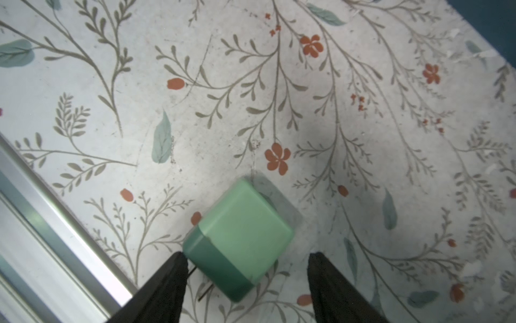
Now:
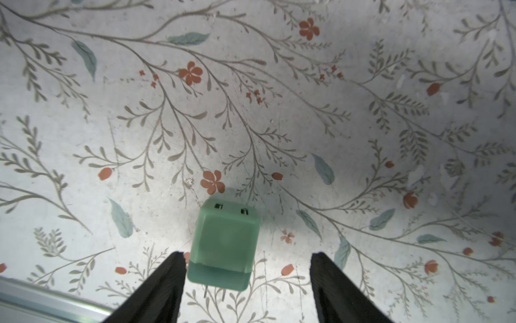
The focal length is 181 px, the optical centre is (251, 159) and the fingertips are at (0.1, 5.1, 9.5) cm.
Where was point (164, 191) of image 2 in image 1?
[225, 138]
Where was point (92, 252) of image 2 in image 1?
[108, 155]
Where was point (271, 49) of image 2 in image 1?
[392, 69]
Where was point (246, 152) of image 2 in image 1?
[325, 149]
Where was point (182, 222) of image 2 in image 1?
[224, 181]
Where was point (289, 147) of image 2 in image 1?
[367, 168]
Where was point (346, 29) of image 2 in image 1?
[462, 94]
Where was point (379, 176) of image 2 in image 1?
[438, 250]
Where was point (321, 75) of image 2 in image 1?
[425, 120]
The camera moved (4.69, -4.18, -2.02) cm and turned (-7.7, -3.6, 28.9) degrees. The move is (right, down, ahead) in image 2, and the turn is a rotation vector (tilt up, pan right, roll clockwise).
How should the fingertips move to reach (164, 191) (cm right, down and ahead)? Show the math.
In image 1: (225, 138)
Lens distortion: small
With the camera's turn undone = (225, 138) rotated by (7.7, 3.6, -28.9) degrees = (223, 127)
Shift in y = 127 - 191 = -64 px
Pixels from centre = 127 - 159 = -32 px
Depth = (focal length * move down - pixels from centre * move ahead) / shift = (181 * (-4.18) - (-32) * (-2.02)) / (-64) = (-756.58 - 64.64) / (-64) = -821.22 / (-64) = 12.8 cm
Right of the camera ~ -6.1 cm
Down from the camera ~ 2.1 cm
From the fingertips = (right, down, depth) - fingertips = (-6.1, 2.1, 12.8) - (0.1, 5.1, 9.5) = (-6.2, -3.0, 3.3) cm
Would the fingertips close on that exact spot? no
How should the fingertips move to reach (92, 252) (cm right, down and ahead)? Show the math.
In image 1: (108, 155)
Lens distortion: small, but non-square pixels can throw off triangulation
Depth by eye ~ 13.6 cm
Right of the camera ~ -12.0 cm
Down from the camera ~ 6.5 cm
From the fingertips = (right, down, depth) - fingertips = (-12.0, 6.5, 13.6) - (0.1, 5.1, 9.5) = (-12.1, 1.4, 4.1) cm
Would the fingertips close on that exact spot? no
